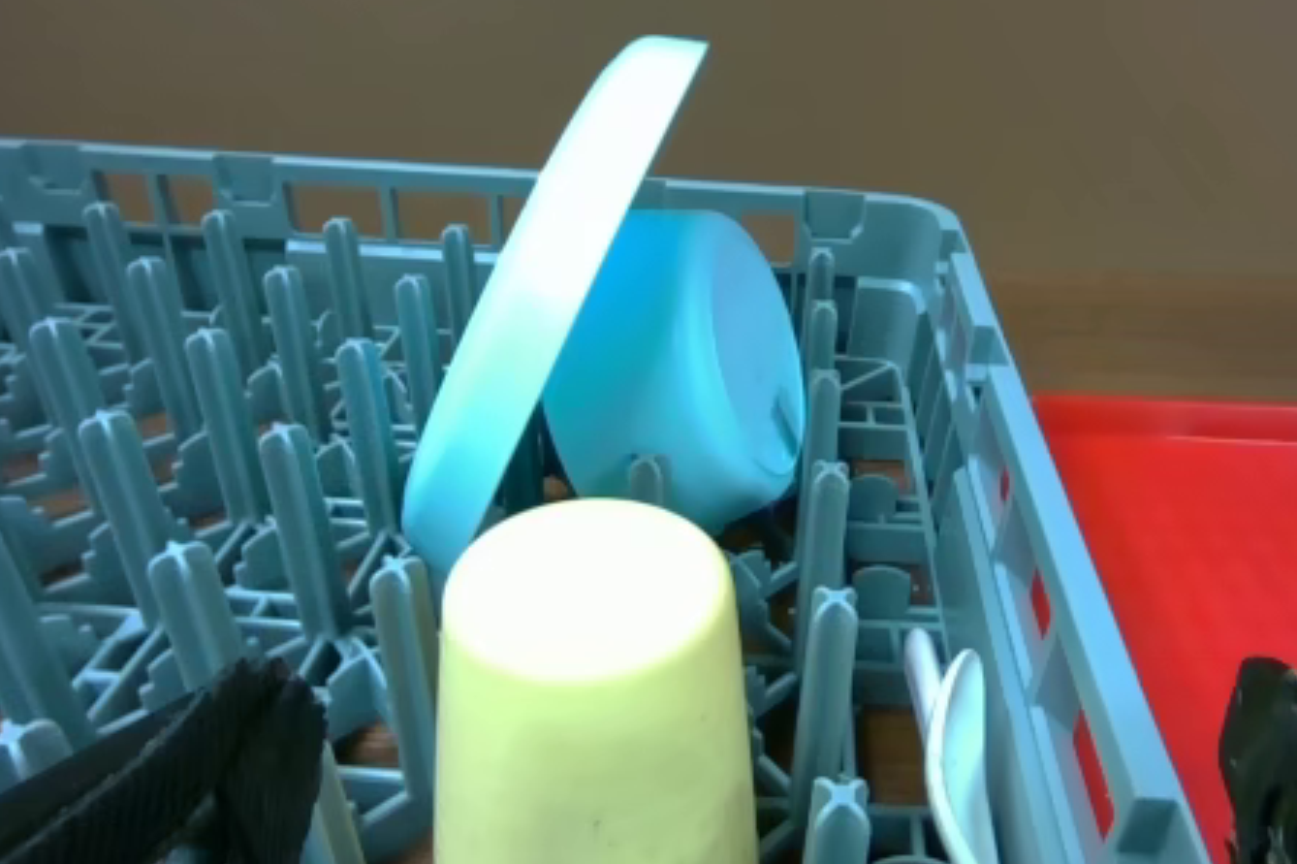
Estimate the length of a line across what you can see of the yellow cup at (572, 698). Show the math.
Physical size ≈ 5.8 cm
Endpoints: (440, 698), (743, 698)
Apparent size = 743 - 440 = 303 px
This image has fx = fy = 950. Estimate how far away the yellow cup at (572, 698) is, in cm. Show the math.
Depth = focal length * physical size / apparent size = 950 * 5.8 / 303 = 18.2 cm
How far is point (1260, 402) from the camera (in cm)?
46.4
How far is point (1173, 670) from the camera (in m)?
0.329
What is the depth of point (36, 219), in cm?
46.6
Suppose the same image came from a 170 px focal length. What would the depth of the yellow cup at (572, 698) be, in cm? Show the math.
Depth = focal length * physical size / apparent size = 170 * 5.8 / 303 = 3.3 cm
